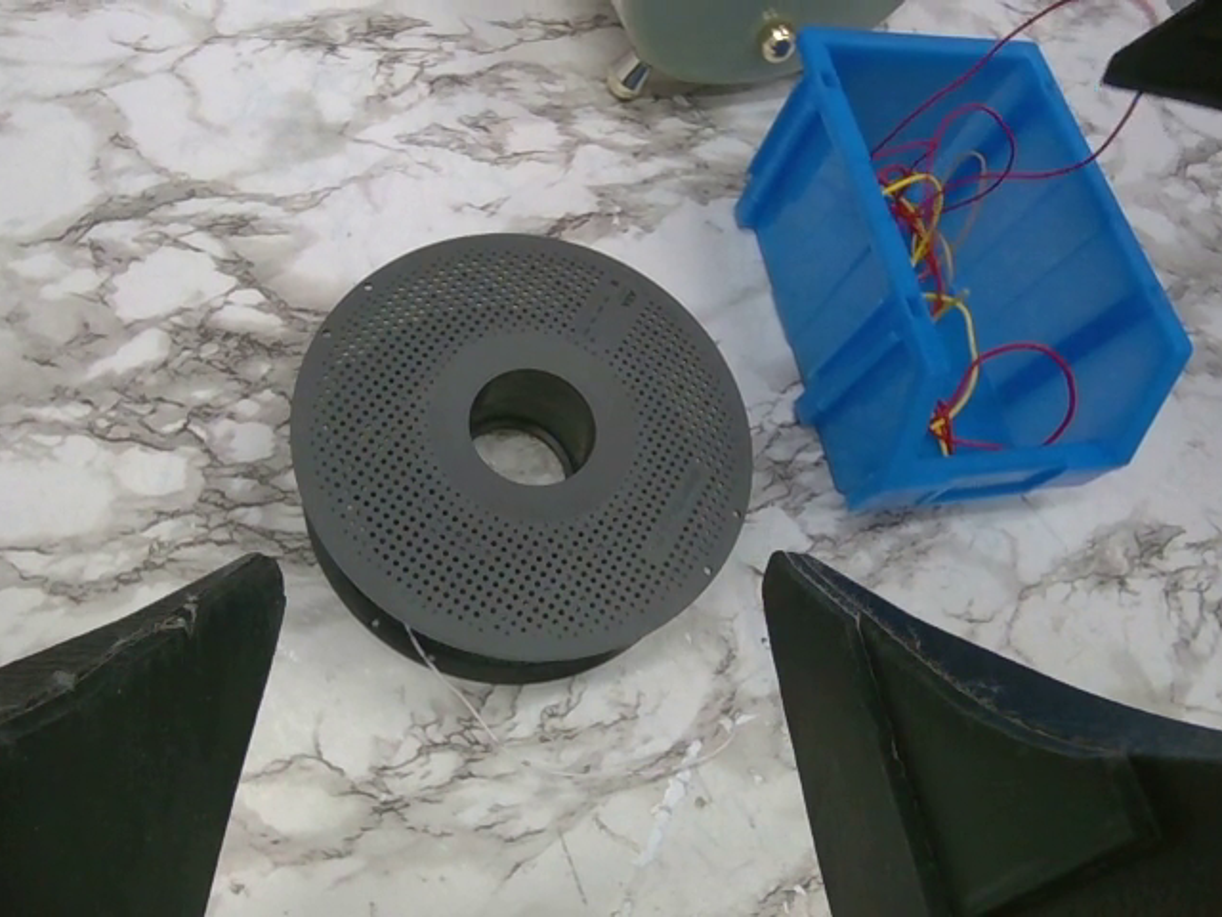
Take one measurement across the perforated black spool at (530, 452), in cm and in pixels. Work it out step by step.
Real span ≈ 19.5 cm
Endpoints: (301, 504), (741, 406)
Span in pixels = √((741 - 301)² + (504 - 406)²) = 451 px
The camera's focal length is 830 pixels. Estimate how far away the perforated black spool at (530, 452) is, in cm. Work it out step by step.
Depth = focal length · real span / span in pixels = 830 · 19.5 / 451 = 35.9 cm
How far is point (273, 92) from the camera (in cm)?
47.6
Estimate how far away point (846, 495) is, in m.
0.423
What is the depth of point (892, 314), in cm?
37.5
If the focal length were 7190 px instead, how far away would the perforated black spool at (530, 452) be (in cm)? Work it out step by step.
Depth = focal length · real span / span in pixels = 7190 · 19.5 / 451 = 310.9 cm
